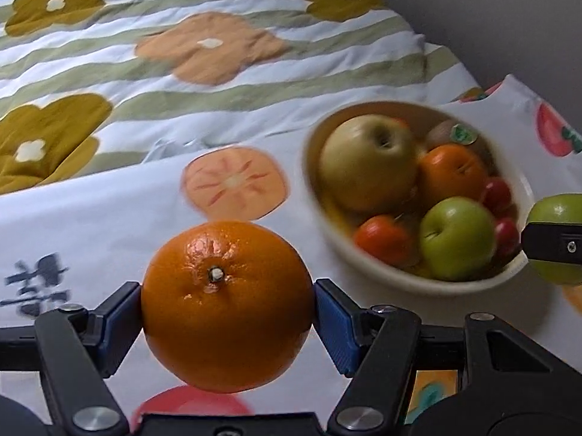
Can I get the width of the large orange at (228, 302)? [centimeters] 5.3cm
So how far away from us is the flowered quilt at (18, 91) in this picture? [centimeters] 78.8cm
Find the distance between the bowl at (421, 118) and the camera. [centimeters] 38.2cm
